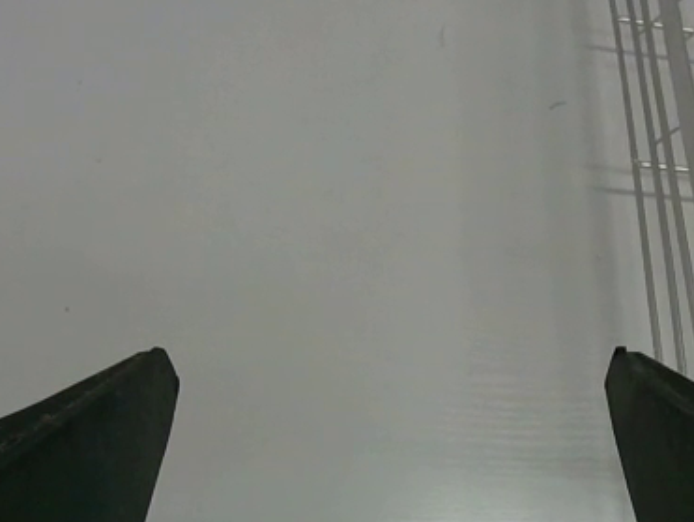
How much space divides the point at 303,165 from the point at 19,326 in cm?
15.8

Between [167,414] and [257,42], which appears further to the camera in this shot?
[257,42]

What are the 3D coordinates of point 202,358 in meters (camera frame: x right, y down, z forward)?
(-0.066, 0.045, 0.347)

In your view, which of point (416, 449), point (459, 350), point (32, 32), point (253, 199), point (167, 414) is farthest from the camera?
point (32, 32)

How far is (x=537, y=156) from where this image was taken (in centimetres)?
41.5

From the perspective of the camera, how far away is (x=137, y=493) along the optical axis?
135mm

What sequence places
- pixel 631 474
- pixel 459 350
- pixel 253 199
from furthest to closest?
pixel 253 199 → pixel 459 350 → pixel 631 474

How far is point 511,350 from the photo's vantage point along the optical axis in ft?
1.176

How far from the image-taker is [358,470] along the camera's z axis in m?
0.327

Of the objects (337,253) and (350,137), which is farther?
(350,137)

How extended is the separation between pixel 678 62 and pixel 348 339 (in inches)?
8.09

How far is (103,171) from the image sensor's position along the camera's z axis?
390 mm

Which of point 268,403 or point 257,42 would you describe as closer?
point 268,403

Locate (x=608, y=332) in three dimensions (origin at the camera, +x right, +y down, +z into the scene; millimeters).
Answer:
(136, 37, 367)

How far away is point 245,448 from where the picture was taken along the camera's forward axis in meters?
0.329

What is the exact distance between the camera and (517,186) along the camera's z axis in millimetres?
405

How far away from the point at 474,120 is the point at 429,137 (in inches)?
1.22

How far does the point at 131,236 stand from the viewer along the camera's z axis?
0.374 meters

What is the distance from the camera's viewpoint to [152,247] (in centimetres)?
37.1

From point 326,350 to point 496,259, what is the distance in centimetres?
10.3

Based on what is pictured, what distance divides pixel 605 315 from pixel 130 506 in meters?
0.296

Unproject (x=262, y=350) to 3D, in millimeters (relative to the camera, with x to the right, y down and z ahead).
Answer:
(-39, 42, 350)

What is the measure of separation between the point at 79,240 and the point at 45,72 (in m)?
0.108
